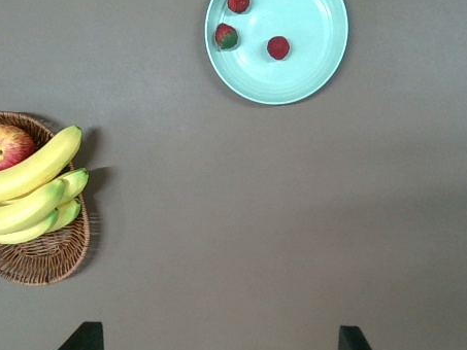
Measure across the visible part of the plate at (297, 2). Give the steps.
True size: about 19.8 cm
Opposite edges: (205, 29), (347, 29)
Size in the image = 347 - 205 = 142 px
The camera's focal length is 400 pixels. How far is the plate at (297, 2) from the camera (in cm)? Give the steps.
Distance from the camera = focal length * true size / size in the image = 400 * 19.8 / 142 = 55.8 cm
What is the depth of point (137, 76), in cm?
60.1
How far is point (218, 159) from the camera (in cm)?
62.1
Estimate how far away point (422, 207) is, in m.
0.623
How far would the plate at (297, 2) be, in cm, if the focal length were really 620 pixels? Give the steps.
Distance from the camera = focal length * true size / size in the image = 620 * 19.8 / 142 = 86.5 cm
